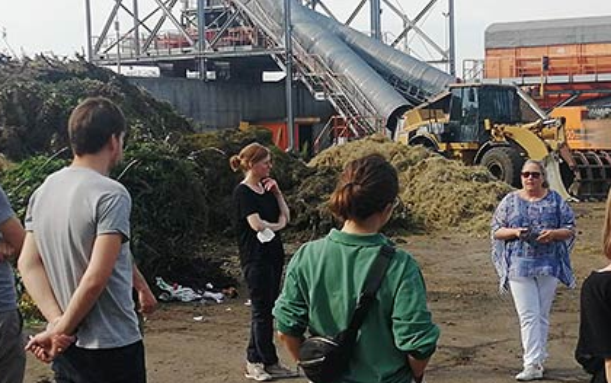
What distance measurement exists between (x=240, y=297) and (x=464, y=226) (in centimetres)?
705

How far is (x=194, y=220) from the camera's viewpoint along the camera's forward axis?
484 inches

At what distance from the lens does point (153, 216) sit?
11886 mm

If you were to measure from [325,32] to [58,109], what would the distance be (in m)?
23.0

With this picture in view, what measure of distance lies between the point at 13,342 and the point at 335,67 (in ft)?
106

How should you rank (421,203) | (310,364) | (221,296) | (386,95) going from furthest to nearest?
(386,95), (421,203), (221,296), (310,364)

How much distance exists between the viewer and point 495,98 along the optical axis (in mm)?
24548

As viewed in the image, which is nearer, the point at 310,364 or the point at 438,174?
the point at 310,364

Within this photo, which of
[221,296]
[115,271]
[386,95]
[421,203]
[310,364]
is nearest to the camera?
[310,364]

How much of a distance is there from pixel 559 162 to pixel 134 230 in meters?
14.6

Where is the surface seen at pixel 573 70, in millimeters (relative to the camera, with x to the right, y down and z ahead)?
(10996, -4941, 43186)

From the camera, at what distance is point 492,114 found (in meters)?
24.4

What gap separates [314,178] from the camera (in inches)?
692

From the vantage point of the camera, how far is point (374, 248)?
12.0 feet

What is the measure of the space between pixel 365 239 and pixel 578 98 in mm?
39971

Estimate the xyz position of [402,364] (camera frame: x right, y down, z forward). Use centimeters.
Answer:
(33, 60, 361)

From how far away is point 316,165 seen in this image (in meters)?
20.6

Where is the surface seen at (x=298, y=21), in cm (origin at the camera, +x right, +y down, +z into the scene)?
(-24, -636, 3983)

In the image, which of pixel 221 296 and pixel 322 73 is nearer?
pixel 221 296

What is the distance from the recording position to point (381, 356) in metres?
3.59

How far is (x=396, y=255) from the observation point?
365 centimetres

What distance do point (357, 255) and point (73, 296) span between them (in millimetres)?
1257

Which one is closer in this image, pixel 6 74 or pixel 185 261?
pixel 185 261
